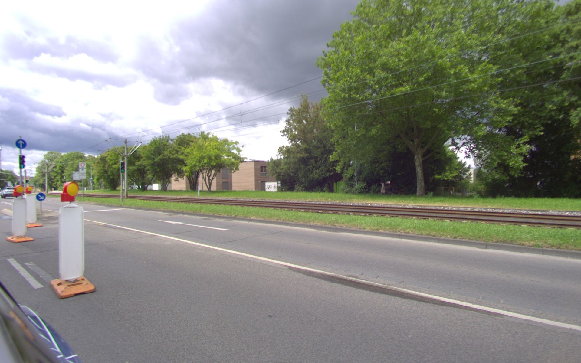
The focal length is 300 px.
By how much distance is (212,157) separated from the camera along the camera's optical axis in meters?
35.2

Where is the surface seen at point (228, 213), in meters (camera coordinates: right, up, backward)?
(-2.57, -1.44, -13.43)

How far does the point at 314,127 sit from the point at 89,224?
104 feet

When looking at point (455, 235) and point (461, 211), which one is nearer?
point (455, 235)

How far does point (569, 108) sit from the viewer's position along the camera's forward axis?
23467 mm

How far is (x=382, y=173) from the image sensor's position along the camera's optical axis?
28543mm

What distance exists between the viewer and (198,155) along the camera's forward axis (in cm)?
3698

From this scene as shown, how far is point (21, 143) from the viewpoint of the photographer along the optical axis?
18.7 m

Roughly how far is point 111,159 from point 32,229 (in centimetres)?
4982

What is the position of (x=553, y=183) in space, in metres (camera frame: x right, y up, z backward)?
(22.33, -0.23, -25.22)

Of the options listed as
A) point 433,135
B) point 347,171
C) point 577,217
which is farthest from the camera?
point 347,171

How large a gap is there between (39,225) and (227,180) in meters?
56.4

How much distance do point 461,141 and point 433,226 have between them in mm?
15126

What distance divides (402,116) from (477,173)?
4533cm

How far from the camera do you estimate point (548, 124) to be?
2360cm

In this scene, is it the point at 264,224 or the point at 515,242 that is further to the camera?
the point at 264,224

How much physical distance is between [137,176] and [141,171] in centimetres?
1401

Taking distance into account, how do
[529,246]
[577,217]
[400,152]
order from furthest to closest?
1. [400,152]
2. [577,217]
3. [529,246]

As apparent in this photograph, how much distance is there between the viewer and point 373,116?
2405cm

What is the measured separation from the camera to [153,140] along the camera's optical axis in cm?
4247

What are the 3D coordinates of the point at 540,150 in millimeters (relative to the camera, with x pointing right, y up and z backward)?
(19213, 2212, -22754)

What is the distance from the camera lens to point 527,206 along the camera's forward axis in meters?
15.5

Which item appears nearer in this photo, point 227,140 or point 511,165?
point 511,165
